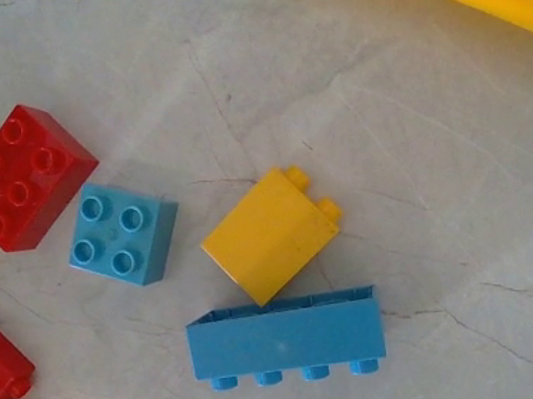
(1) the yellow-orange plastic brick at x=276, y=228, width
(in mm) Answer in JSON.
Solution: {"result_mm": 38}
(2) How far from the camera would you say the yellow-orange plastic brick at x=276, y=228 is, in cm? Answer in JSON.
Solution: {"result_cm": 18.9}
